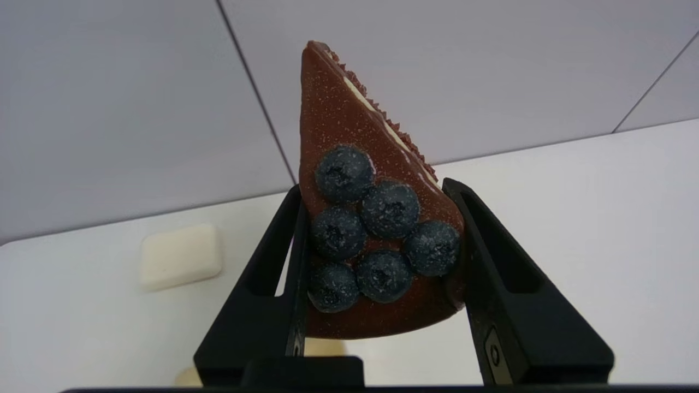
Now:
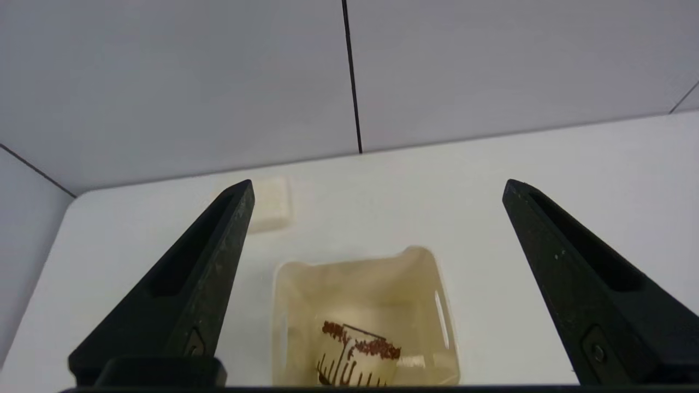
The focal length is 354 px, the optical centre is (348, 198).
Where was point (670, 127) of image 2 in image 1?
[611, 151]
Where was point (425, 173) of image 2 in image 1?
hidden
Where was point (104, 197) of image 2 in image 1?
[24, 249]
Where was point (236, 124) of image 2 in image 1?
[154, 172]
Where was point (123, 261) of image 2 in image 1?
[43, 322]
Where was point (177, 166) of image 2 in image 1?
[102, 212]
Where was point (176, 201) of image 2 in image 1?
[101, 251]
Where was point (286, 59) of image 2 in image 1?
[190, 110]
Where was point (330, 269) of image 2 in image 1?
hidden
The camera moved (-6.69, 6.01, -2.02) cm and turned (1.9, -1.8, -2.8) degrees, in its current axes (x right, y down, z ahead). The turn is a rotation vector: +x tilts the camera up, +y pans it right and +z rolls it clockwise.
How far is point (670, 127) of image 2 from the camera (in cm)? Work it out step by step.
In image 1: (611, 151)
Lens distortion: small
Without the rotation = (611, 151) rotated by (-1.9, 1.8, 2.8) degrees = (630, 175)
Disparity in y = 175 - 127 = 48 px
Pixels from centre = 175 - 198 = -23 px
Depth = (focal length · move down - pixels from centre · move ahead) / disparity = (354 · 6.01 - (-23) · (-2.02)) / 48 = (2127.54 - 46.46) / 48 = 2081.08 / 48 = 43.4 cm
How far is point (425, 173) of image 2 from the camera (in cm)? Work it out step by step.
In image 1: hidden, so can't triangulate
Depth by eye ≈ 43.3 cm
